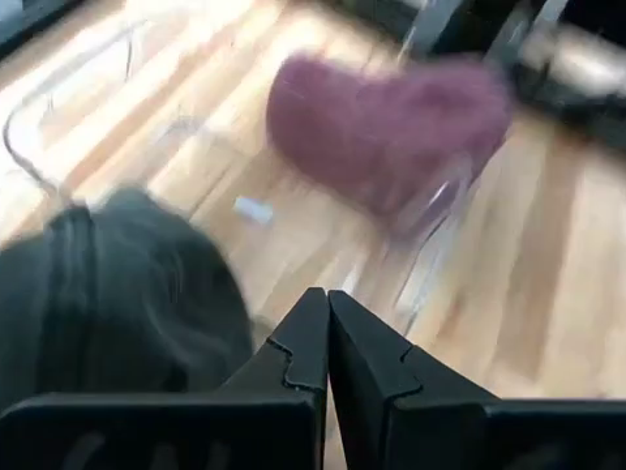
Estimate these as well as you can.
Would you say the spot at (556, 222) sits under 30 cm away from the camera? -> No.
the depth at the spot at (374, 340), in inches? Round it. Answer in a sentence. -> The distance between the lens and the spot at (374, 340) is 3 in.
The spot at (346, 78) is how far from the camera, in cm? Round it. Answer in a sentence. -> The spot at (346, 78) appears at a camera distance of 38 cm.
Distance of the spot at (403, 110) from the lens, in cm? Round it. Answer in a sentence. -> Relative to the camera, the spot at (403, 110) sits at a depth of 36 cm.
